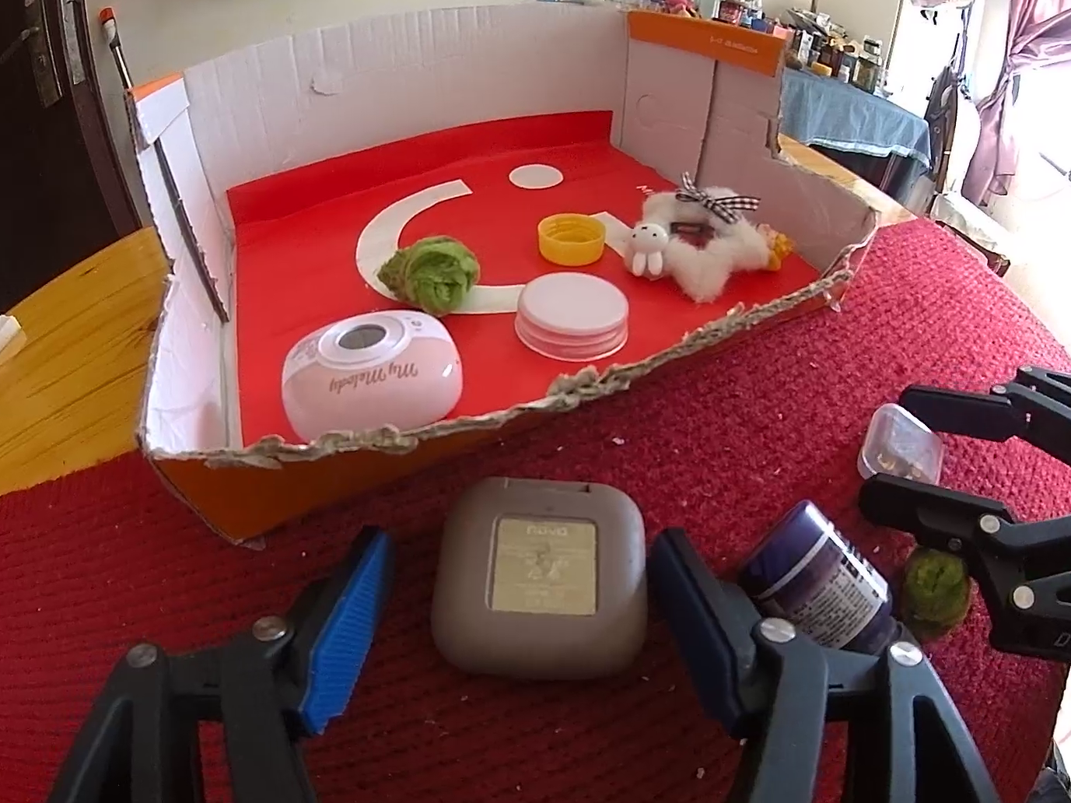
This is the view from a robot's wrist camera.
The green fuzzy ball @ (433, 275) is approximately 0.029m in width.
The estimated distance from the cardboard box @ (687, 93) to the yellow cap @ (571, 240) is 0.134m.
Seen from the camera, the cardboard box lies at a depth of 0.224m.
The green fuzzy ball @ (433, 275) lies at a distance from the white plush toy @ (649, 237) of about 0.088m.
